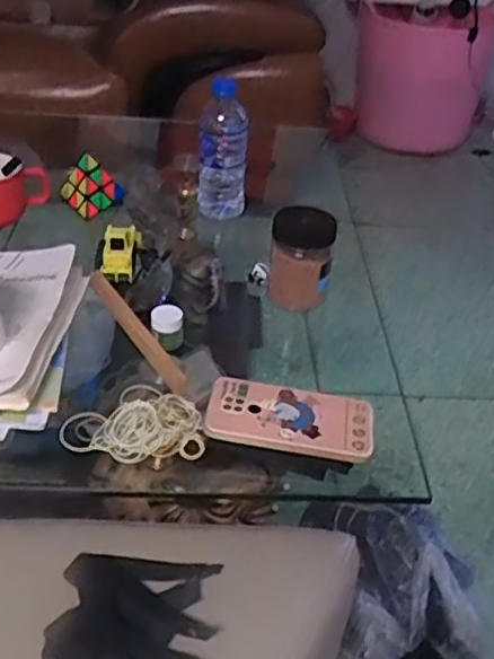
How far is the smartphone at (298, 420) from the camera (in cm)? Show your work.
Opposite edges: (207, 406), (374, 434)
Actual size parallel to the image plane ≈ 16.8 cm
Size in pixels = √((374 - 207)² + (434 - 406)²) = 169 px
Focal length ≈ 710 px
Depth = focal length · actual size / size in pixels = 710 · 16.8 / 169 = 70.6 cm
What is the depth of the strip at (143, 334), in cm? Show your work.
Opposite edges: (91, 274), (184, 390)
Actual size parallel to the image plane ≈ 17.4 cm
Size in pixels = √((184 - 91)² + (390 - 274)²) = 149 px
Depth = focal length · actual size / size in pixels = 710 · 17.4 / 149 = 82.9 cm
